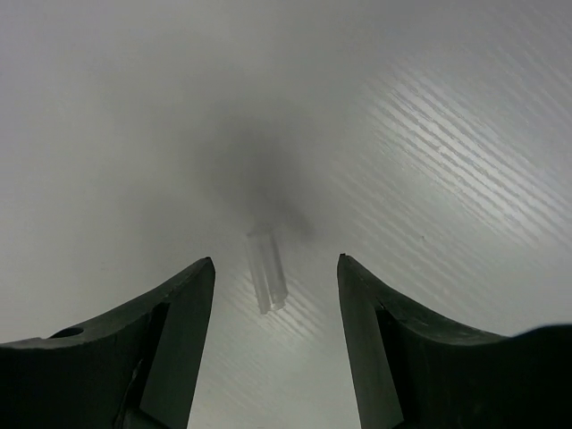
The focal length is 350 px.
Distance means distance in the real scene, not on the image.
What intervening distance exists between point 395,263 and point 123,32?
0.180 metres

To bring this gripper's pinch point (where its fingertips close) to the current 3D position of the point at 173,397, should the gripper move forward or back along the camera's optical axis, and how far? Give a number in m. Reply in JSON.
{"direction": "back", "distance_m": 0.053}

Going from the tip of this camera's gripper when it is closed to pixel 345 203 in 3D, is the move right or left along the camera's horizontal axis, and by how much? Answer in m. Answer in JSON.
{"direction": "right", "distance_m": 0.034}

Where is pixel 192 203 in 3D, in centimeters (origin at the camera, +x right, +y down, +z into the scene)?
(-5.1, -0.7, 19.0)

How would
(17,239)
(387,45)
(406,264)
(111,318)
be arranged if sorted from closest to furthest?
(111,318) → (387,45) → (406,264) → (17,239)

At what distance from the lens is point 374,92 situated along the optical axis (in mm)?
166

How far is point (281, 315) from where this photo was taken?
0.649ft

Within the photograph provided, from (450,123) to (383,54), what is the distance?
0.045 m

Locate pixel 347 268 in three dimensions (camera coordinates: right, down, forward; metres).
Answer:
(0.021, 0.018, 0.124)

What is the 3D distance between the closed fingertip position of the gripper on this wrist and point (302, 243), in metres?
0.040

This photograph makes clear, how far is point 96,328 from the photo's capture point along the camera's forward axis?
7.5 cm

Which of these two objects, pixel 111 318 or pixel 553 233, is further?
pixel 553 233

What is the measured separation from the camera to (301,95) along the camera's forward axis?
0.559 ft

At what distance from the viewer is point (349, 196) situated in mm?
178

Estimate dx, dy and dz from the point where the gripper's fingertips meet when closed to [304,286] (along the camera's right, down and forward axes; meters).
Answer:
(0.014, 0.018, 0.043)

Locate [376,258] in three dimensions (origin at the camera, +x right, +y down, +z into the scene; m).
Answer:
(0.046, 0.022, 0.183)

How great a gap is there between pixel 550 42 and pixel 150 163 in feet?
0.646

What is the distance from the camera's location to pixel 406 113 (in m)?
0.166

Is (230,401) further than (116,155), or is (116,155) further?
(230,401)

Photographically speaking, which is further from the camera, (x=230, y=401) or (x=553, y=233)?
(x=230, y=401)

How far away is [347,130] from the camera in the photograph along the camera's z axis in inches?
6.75

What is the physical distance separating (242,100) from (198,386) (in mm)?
170

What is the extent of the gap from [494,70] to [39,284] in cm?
27.4

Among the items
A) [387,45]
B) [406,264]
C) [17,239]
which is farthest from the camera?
[17,239]

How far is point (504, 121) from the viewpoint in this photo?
161 millimetres

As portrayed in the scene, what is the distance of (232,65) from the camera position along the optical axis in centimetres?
17.2

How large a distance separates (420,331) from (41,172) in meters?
0.215
